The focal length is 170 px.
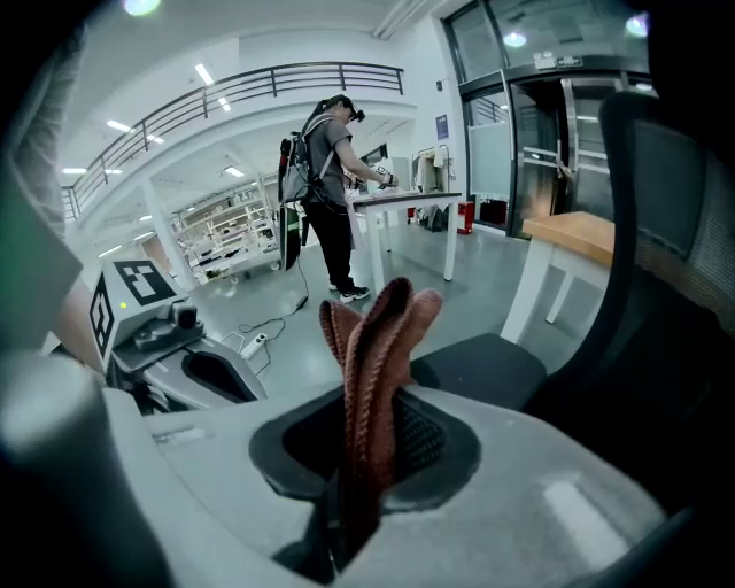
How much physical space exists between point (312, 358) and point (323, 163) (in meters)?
1.20

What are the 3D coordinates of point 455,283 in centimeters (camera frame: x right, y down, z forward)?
(74.2, -12.5, 143.0)

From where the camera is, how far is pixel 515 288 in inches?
48.57

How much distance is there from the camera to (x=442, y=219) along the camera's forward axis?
8.981ft

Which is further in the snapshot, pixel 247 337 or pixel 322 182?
pixel 247 337

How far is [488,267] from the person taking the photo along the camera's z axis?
1.58 m

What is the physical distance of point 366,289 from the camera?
1486 millimetres

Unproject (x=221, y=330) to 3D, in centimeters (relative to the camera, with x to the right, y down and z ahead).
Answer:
(-140.1, 30.8, 133.3)

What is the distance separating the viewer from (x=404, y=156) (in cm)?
329.3

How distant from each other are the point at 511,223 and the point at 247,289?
12.853 feet

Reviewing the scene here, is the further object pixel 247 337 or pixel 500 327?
pixel 247 337

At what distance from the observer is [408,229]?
3135 mm

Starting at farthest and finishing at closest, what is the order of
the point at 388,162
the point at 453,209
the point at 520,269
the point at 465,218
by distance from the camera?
the point at 388,162 > the point at 465,218 > the point at 520,269 > the point at 453,209

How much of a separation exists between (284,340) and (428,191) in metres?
3.20

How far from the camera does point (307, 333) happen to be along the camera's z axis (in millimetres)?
1185

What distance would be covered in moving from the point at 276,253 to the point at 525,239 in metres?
3.84

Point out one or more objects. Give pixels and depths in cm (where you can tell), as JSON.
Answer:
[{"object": "red-brown knitted cloth", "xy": [373, 368]}, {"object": "person", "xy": [327, 195], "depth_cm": 96.5}, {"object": "black office chair", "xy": [487, 368]}]

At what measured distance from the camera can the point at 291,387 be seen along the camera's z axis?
0.84 m
